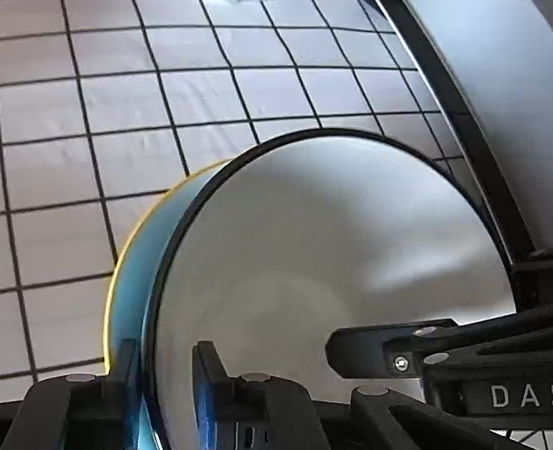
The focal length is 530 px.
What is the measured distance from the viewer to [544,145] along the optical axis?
0.291m

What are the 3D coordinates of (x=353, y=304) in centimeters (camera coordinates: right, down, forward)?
(2.7, 2.7, 18.6)

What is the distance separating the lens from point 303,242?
172 millimetres

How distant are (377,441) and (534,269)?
5.67 inches

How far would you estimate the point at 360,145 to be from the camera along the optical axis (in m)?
0.158

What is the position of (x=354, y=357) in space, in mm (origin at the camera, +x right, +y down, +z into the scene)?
(28, 44, 178)

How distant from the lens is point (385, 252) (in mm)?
183

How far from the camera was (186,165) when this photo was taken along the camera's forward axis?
0.280 m

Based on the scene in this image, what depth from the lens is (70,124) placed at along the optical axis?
26.4 centimetres

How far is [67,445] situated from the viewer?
82 mm

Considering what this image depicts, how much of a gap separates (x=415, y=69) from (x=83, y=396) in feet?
1.216

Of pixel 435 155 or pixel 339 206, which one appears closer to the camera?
pixel 339 206

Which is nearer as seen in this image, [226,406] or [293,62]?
[226,406]

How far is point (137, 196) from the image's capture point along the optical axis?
0.262 m

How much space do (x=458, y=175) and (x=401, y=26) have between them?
114 millimetres

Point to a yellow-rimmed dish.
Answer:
(123, 283)

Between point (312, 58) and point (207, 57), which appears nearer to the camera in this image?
point (207, 57)

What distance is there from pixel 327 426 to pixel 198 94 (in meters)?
0.245
